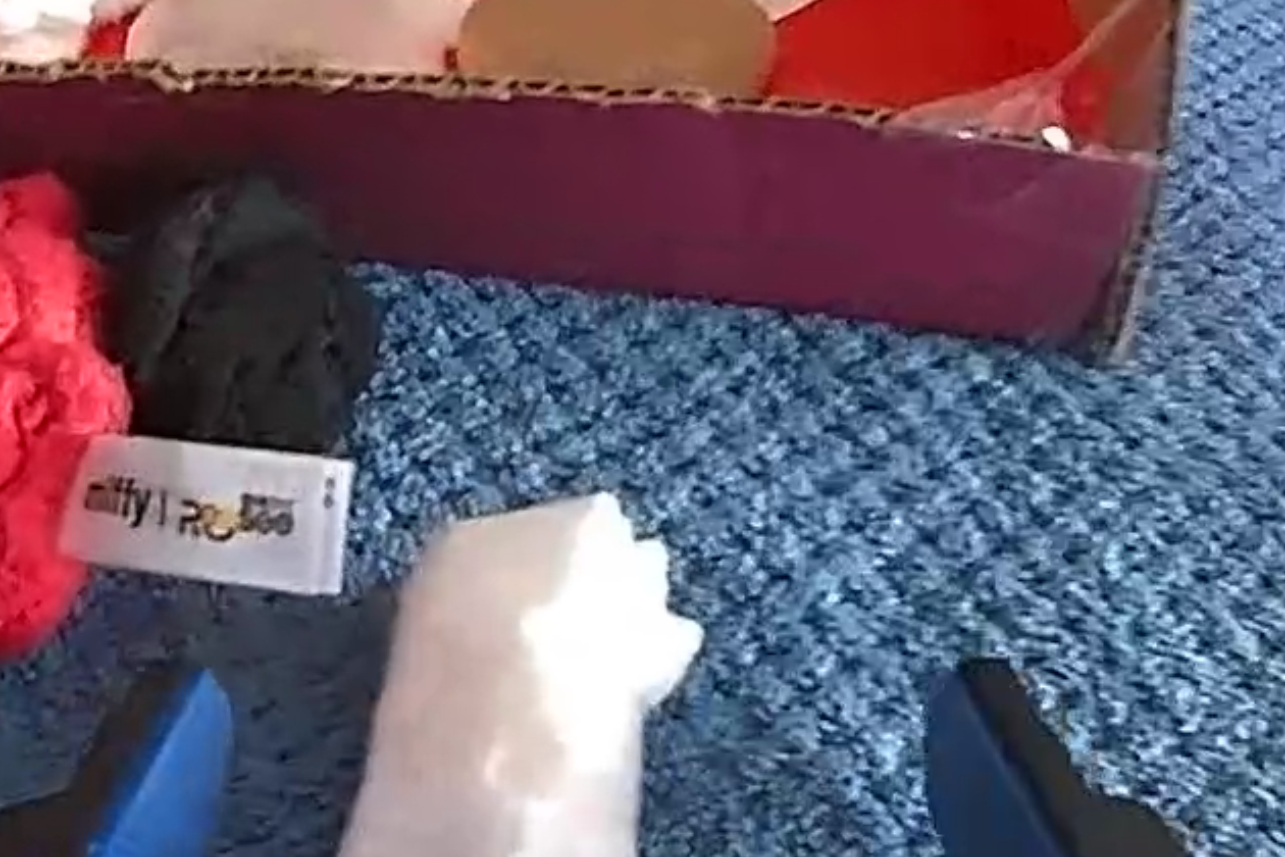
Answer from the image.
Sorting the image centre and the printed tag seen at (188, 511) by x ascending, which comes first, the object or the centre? the object
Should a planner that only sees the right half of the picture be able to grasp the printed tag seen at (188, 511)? no
